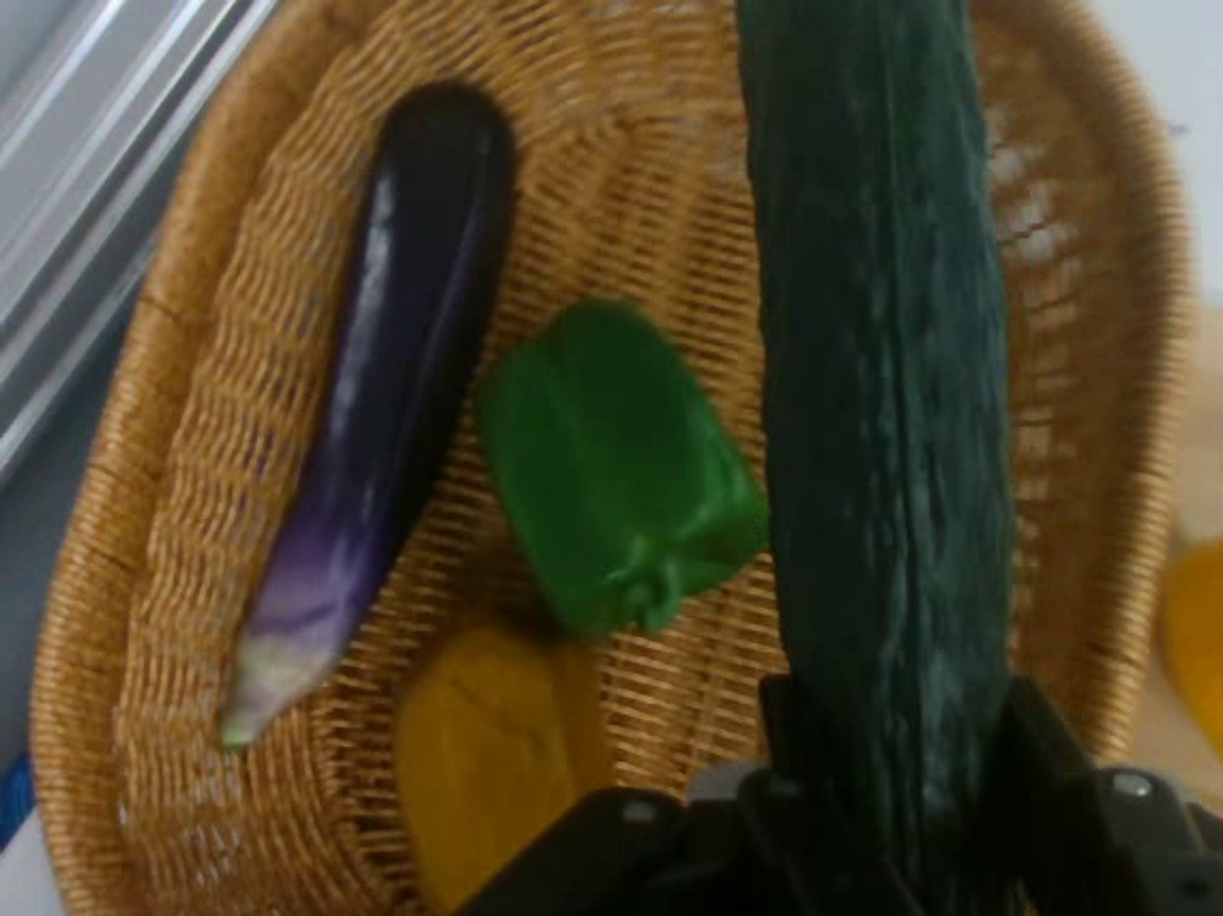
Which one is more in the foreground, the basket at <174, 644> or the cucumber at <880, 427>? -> the cucumber
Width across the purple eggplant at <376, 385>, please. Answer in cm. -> 3.5 cm
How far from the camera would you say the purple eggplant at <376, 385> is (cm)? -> 36.6 cm
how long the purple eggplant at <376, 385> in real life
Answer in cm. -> 18.5 cm
